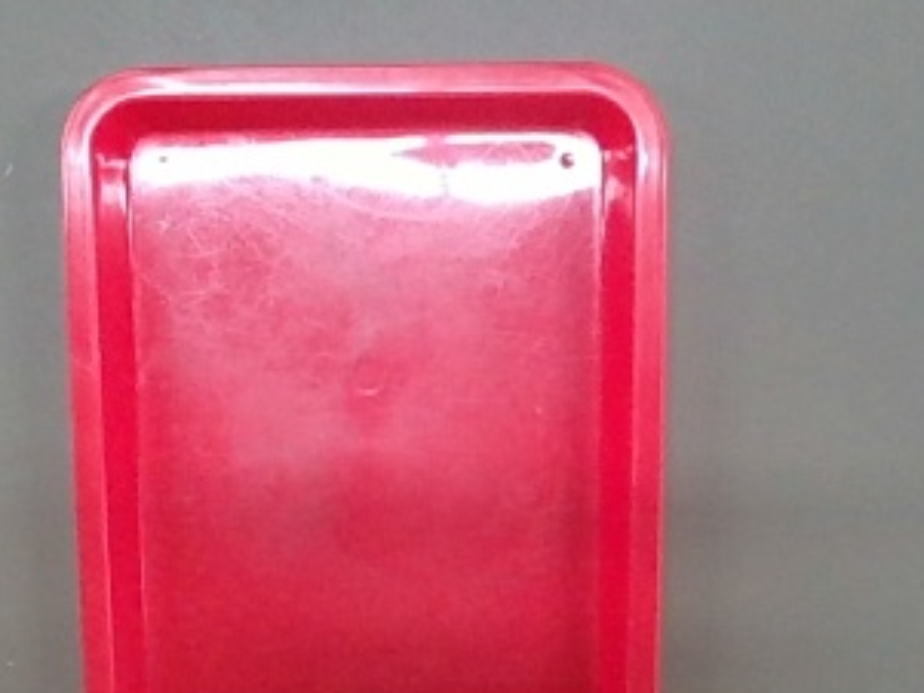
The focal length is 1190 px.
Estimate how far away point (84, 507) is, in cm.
53.7
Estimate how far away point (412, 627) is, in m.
0.572
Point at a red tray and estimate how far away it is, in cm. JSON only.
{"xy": [102, 464], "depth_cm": 53.5}
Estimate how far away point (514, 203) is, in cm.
54.5
